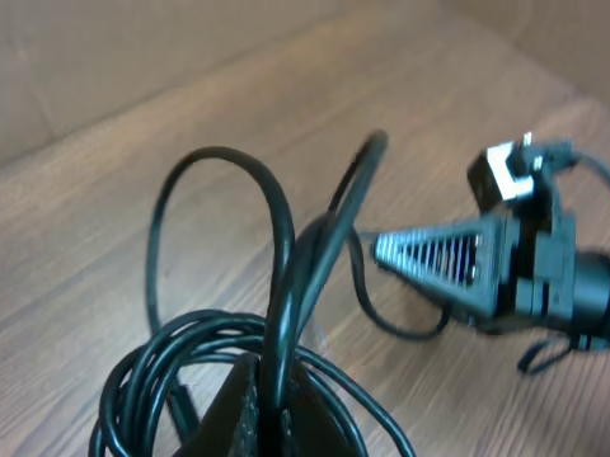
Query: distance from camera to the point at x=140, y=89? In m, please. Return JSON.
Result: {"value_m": 0.509}
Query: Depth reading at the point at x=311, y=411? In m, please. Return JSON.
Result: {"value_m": 0.066}
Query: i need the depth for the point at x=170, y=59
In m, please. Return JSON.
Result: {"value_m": 0.515}
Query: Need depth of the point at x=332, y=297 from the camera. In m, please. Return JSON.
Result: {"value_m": 0.439}
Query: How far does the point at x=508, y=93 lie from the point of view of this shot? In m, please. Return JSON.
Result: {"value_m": 0.705}
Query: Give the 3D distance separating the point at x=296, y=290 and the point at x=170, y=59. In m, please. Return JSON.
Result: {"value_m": 0.517}
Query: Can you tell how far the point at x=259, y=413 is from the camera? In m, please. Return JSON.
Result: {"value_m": 0.075}
